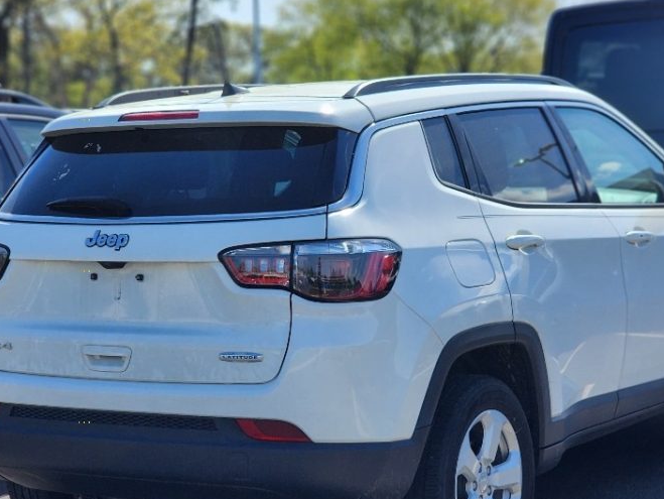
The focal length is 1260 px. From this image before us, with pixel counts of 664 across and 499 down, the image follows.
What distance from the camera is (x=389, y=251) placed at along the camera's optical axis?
12.9 feet

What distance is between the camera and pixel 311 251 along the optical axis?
12.6 ft

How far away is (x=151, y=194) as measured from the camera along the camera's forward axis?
4.17 meters

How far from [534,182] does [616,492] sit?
166 centimetres

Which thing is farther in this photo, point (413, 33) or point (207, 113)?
point (413, 33)

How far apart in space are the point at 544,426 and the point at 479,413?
0.48m

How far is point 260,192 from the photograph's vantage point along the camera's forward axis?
4.02m

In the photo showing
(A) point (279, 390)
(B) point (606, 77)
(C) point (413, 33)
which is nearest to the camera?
(A) point (279, 390)

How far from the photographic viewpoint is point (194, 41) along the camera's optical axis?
46987 millimetres

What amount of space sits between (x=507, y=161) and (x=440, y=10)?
66036 millimetres

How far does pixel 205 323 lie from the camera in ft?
13.0

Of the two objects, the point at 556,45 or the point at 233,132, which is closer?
the point at 233,132

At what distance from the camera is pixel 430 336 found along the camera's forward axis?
4.01m

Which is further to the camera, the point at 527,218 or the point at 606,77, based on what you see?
the point at 606,77

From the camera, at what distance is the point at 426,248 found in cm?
410

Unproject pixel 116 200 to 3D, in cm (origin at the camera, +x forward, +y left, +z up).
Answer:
(420, 72, 16)

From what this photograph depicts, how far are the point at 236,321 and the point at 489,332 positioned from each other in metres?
0.92

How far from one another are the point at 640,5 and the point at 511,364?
466 centimetres

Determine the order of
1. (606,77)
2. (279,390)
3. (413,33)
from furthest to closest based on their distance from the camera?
(413,33) > (606,77) > (279,390)

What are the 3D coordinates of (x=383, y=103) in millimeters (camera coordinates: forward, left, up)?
(4311, -176, 500)

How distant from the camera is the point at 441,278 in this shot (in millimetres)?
4113

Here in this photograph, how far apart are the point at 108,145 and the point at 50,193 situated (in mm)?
261

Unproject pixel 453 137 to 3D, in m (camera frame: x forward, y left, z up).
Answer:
(4.59, -0.45, 0.41)
